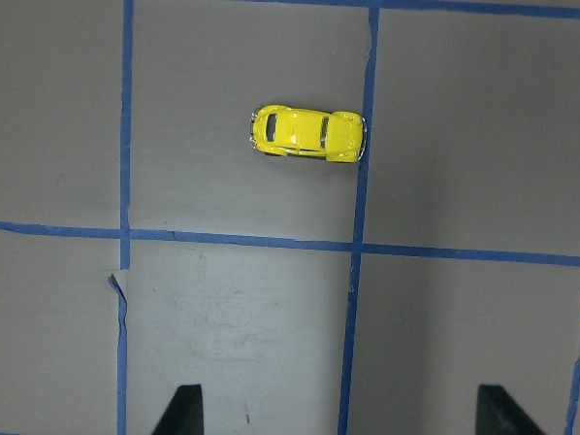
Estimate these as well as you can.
Query: How far ahead of the fingertips, along the approach axis, is the car in inches? Number only.
Result: 10.6
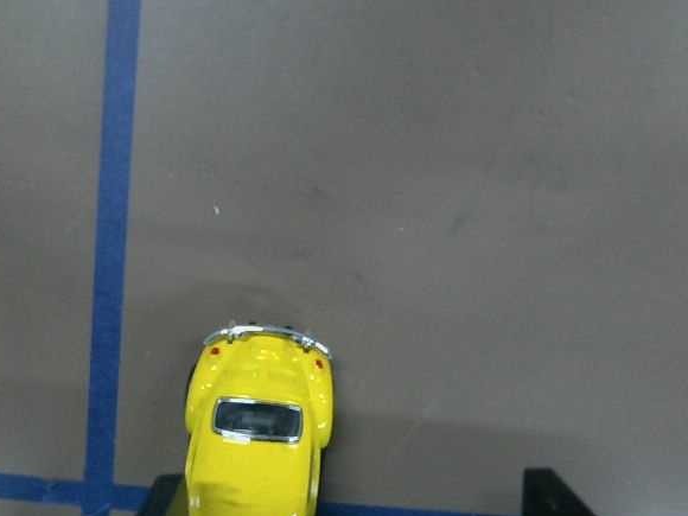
Query: How far ahead of the fingertips, along the approach axis, is the car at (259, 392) in inches? Number only.
Result: 0.2
